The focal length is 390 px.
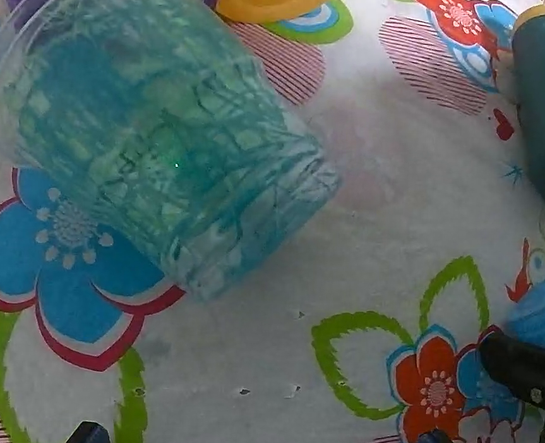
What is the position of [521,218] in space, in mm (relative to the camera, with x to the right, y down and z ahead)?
(114, -8, 153)

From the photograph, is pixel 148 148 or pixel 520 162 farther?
pixel 520 162

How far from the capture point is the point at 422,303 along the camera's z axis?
0.132 metres

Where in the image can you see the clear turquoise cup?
(154, 129)

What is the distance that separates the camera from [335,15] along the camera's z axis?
0.559 feet

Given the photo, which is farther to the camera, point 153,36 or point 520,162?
point 520,162

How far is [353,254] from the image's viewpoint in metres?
0.133

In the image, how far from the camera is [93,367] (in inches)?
4.28

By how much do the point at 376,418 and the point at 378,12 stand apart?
0.188 meters

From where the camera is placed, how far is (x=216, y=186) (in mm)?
78

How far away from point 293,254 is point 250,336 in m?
0.031

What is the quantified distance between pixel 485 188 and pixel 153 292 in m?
0.142

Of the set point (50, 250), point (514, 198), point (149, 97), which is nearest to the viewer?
point (149, 97)

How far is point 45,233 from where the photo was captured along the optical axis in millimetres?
120

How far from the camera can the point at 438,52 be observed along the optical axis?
175 mm

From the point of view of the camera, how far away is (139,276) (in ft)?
0.395

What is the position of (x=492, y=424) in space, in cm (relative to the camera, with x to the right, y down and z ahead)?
(9.1, 7.5, 12.2)

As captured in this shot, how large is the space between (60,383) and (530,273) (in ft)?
0.630
